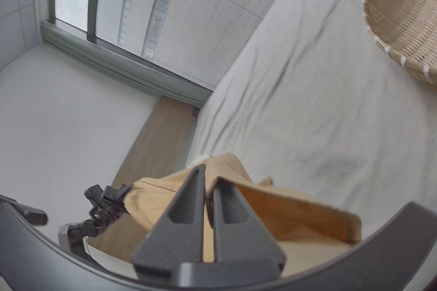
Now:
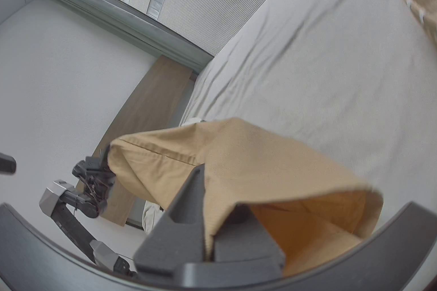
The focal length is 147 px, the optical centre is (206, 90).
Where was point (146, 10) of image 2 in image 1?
[142, 50]
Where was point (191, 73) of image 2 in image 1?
[193, 110]
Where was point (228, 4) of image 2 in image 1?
[219, 41]
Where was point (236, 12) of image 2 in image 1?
[227, 47]
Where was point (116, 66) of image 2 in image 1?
[119, 110]
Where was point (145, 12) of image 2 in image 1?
[141, 55]
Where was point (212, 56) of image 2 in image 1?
[210, 91]
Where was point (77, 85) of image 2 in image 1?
[84, 130]
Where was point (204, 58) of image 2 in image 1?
[203, 94]
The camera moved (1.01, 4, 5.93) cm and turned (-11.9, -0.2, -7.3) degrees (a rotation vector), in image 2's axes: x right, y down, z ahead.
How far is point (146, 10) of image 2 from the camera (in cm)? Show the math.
Same point in image 1: (142, 50)
Lens distortion: too large to triangulate
Depth by eye ≈ 137.5 cm
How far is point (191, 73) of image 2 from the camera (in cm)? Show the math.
Same point in image 1: (193, 110)
Lens distortion: small
Without the rotation = (193, 110) rotated by (11.9, 0.2, 7.3) degrees = (193, 78)
Disparity in y = 78 - 73 = 5 px, too small to triangulate
Depth by eye ≈ 159.6 cm
